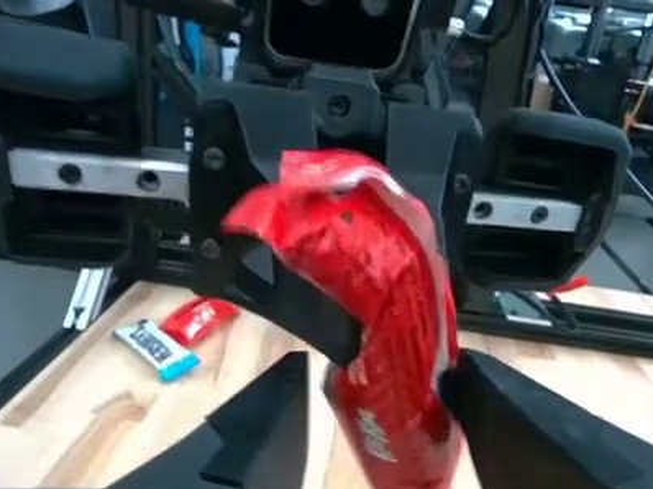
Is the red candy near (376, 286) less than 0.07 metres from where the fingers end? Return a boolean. True
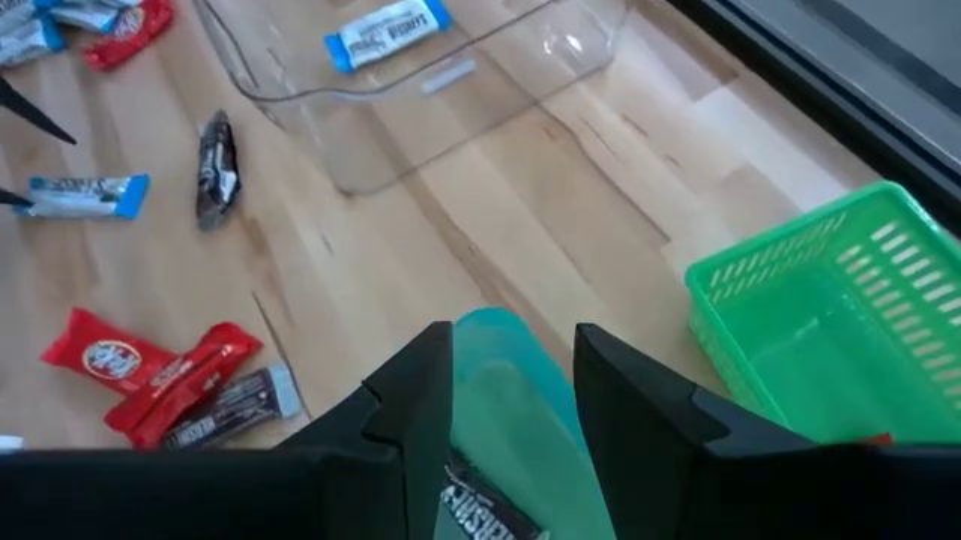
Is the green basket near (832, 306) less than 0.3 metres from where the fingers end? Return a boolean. True
